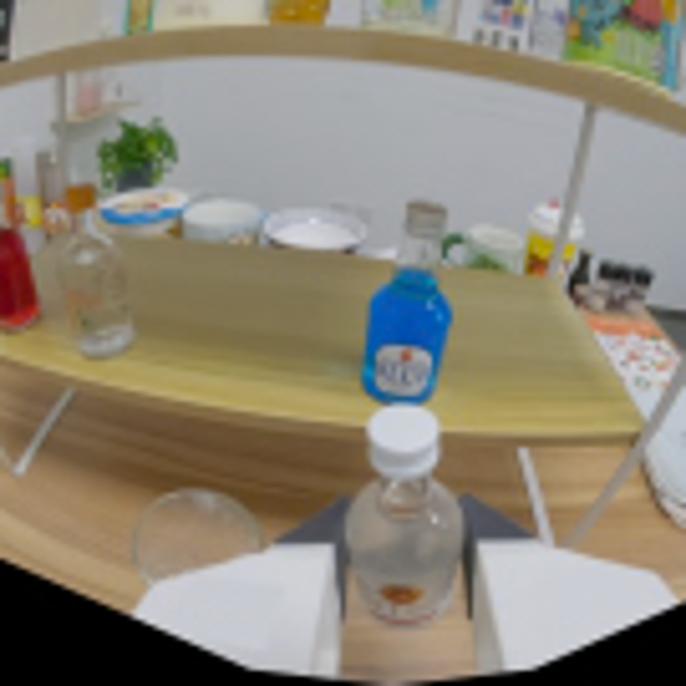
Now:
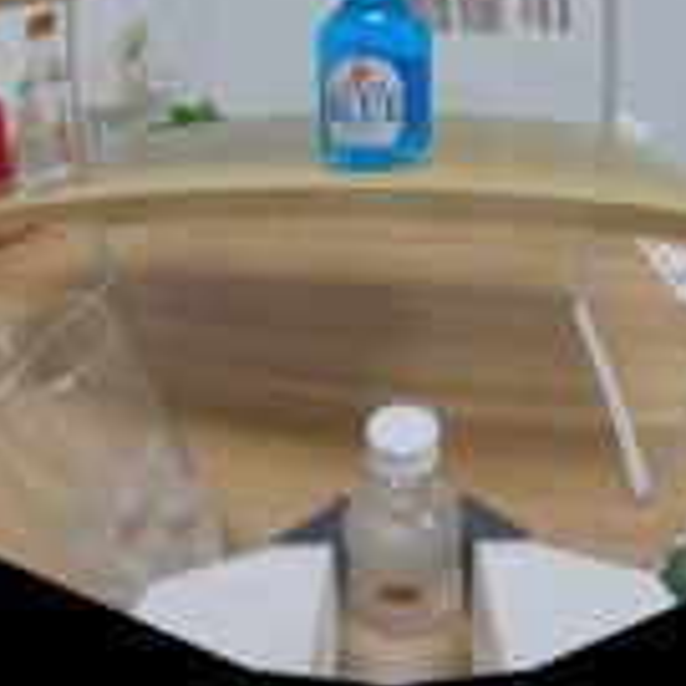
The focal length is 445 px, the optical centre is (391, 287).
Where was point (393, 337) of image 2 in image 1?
hidden
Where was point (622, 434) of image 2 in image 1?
[537, 513]
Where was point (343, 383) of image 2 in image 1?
[332, 475]
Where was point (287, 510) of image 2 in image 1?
hidden
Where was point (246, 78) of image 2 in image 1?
[194, 93]
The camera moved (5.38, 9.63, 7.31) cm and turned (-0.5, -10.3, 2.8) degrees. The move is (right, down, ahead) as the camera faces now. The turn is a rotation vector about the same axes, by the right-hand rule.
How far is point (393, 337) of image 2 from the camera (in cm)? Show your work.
Match in image 1: hidden, so can't triangulate
Depth by eye ≈ 33.4 cm
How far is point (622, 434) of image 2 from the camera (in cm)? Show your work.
Match in image 1: (537, 513)
Lens distortion: too large to triangulate
Depth by eye ≈ 23.0 cm
